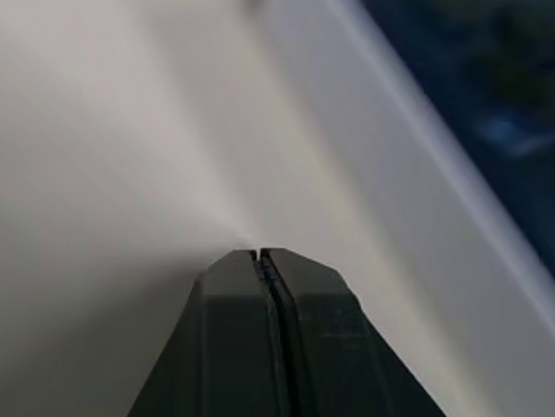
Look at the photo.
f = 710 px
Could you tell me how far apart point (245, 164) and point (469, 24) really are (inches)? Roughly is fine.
About 2 inches apart.
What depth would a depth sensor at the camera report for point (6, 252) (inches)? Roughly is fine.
Roughly 3 inches.
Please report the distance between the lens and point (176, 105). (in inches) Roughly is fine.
Point (176, 105) sits about 4 inches away.
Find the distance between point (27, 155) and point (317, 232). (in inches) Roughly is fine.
About 2 inches, straight-line.
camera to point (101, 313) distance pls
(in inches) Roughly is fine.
Roughly 4 inches.
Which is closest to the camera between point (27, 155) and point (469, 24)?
It looks like point (27, 155) is nearer.
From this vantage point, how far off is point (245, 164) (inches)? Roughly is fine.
Depth: 4 inches.
